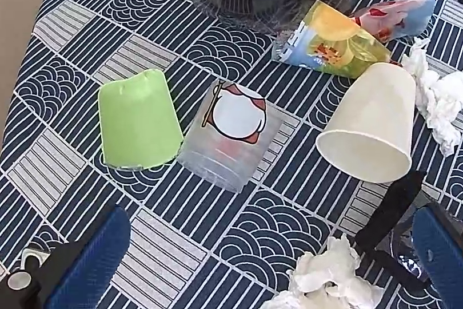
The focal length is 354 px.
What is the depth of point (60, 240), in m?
0.269
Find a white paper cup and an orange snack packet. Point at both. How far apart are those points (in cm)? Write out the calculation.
White paper cup: at (371, 131), depth: about 25.5 cm
Orange snack packet: at (334, 48), depth: about 31.6 cm
Gap across the image: about 7.4 cm
Depth gap = 31.6 - 25.5 = 6.1 cm
Total distance = sqrt(gap across the image^2 + depth gap^2) = sqrt(7.4^2 + 6.1^2) = 9.6 cm
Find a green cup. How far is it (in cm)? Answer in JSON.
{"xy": [137, 119], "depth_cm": 29.8}
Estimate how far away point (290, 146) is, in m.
0.318
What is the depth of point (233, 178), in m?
0.255
